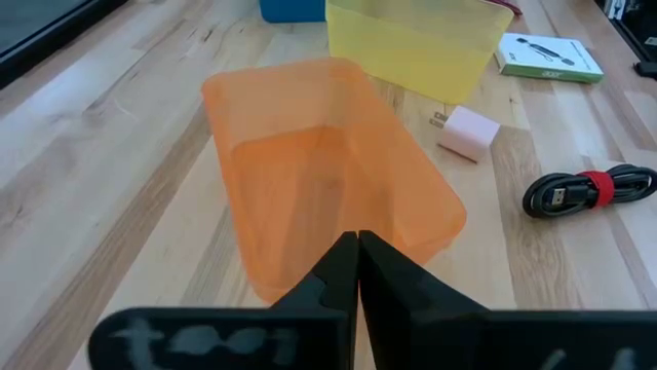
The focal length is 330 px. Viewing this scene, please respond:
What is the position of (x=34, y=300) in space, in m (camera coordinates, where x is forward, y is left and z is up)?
(0.210, 0.189, -0.072)

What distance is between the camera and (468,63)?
0.324 m

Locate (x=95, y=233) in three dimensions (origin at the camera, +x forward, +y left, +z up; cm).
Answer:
(24.1, 17.2, -3.3)

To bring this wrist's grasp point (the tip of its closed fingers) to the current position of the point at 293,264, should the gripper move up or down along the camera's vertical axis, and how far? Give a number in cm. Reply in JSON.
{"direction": "down", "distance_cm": 3.5}

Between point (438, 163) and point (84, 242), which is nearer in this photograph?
point (84, 242)

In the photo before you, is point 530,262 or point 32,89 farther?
point 32,89

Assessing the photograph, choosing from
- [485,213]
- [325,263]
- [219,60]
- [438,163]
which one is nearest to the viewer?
[325,263]

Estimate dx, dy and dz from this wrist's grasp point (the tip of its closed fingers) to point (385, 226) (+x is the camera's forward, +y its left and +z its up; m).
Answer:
(0.152, -0.033, -0.011)

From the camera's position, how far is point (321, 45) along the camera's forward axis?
42.7 cm

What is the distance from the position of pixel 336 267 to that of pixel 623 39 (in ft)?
2.134

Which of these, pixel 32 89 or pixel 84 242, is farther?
pixel 32 89

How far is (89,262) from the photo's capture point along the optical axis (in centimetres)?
22.8

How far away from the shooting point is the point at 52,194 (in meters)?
0.260

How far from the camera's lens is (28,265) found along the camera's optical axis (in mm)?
223

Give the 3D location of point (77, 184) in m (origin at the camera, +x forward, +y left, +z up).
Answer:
(0.268, 0.206, 0.003)

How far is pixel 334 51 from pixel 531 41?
27.3 centimetres

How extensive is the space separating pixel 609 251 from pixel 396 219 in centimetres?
16.9

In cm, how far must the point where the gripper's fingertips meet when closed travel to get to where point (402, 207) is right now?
15.8

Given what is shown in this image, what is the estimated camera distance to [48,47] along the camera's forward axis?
37.5 cm

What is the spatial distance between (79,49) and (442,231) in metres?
0.448

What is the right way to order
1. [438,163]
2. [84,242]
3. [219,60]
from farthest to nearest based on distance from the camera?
[219,60] > [438,163] > [84,242]

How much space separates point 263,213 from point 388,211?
100 mm

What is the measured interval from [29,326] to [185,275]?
0.299ft

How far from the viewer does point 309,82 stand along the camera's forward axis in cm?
29.2

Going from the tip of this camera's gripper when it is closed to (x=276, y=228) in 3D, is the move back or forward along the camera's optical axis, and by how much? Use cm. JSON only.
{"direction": "forward", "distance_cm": 14.5}

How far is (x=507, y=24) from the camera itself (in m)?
0.346

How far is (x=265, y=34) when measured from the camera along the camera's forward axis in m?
0.436
